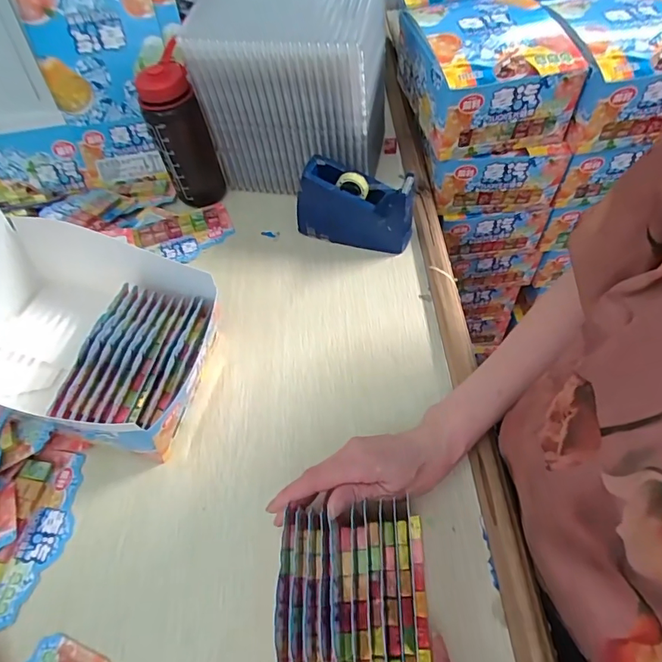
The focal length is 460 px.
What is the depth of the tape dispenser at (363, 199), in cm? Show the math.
Opposite edges: (297, 193), (413, 217)
True size ≈ 14.1 cm
Size in the image = √((413 − 297)² + (217 − 193)²) = 118 px
Depth = focal length × true size / size in the image = 460 × 14.1 / 118 = 55.0 cm
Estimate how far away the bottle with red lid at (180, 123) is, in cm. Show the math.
Opposite edges: (154, 63), (207, 206)
True size ≈ 18.8 cm
Size in the image = √((207 − 154)² + (206 − 63)²) = 153 px
Depth = focal length × true size / size in the image = 460 × 18.8 / 153 = 56.5 cm
